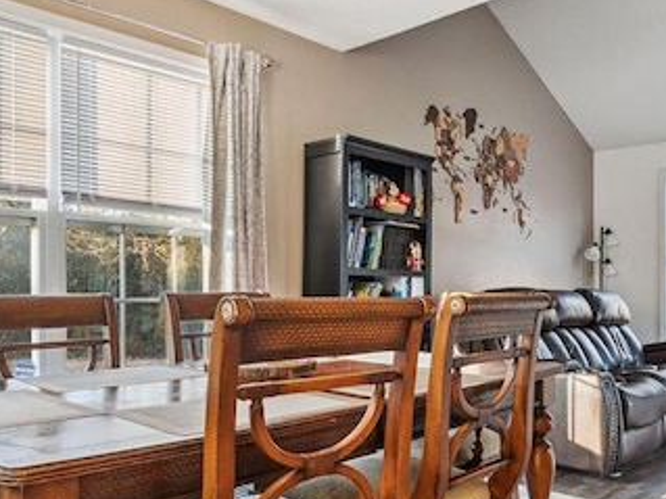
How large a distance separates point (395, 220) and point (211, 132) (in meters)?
1.23

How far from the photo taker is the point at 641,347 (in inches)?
199

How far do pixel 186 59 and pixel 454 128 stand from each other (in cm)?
224

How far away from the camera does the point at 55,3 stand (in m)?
3.03

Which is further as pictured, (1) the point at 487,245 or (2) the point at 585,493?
(1) the point at 487,245

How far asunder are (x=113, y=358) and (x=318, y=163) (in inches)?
73.1

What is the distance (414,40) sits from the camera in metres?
4.64

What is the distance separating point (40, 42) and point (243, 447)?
2.42 metres

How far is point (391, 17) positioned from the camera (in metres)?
3.65

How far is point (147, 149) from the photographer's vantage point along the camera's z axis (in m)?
3.34

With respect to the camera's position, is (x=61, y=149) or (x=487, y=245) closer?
(x=61, y=149)

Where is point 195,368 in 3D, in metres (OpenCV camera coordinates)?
(-0.45, 0.40, 2.15)

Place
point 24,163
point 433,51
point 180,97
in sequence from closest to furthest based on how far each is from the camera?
point 24,163
point 180,97
point 433,51

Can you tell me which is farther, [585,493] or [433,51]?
[433,51]

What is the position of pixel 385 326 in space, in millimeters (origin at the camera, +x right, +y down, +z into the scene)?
(99, 145, 1185)

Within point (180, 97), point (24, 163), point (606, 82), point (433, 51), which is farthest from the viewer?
point (606, 82)

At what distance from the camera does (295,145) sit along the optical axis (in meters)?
3.84

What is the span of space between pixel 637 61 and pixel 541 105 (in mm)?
868

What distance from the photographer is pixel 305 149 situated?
3864 millimetres

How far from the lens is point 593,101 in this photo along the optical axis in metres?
5.94

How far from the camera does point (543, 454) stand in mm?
2095

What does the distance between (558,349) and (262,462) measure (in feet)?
11.3

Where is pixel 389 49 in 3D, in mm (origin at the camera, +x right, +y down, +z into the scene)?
(395, -1332, 4458)
